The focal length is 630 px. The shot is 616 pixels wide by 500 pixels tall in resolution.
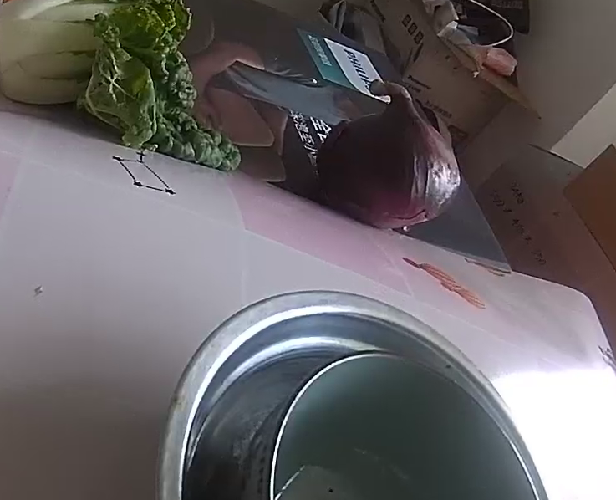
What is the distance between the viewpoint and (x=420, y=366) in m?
0.203

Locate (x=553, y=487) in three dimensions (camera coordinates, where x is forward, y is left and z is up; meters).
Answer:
(0.316, -0.145, -0.124)

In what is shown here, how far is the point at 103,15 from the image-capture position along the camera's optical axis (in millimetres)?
326

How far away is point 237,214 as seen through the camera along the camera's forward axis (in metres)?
0.304

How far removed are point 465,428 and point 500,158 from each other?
4.607 feet

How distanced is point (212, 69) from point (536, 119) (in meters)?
1.156

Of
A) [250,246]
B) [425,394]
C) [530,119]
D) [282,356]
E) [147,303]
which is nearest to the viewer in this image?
[282,356]

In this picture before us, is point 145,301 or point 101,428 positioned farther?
point 145,301

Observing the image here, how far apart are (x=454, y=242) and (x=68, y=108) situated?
1.097ft

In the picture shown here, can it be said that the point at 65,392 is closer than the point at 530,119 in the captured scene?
Yes

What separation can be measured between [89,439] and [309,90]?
454mm

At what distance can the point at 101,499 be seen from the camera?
17.4 cm

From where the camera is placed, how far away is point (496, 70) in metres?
1.454

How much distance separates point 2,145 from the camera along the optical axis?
0.251 metres

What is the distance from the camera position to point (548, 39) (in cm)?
146.5

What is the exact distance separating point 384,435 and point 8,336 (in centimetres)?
13.3

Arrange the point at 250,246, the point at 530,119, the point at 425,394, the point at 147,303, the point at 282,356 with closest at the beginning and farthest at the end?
1. the point at 282,356
2. the point at 425,394
3. the point at 147,303
4. the point at 250,246
5. the point at 530,119

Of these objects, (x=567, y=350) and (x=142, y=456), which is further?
(x=567, y=350)

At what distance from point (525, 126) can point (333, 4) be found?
57.0cm

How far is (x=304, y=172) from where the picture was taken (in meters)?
0.473

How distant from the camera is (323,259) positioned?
31.6 cm

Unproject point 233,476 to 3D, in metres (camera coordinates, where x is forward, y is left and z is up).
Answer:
(0.146, 0.018, -0.056)

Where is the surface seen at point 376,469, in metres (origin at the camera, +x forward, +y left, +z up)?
(0.202, -0.025, -0.073)
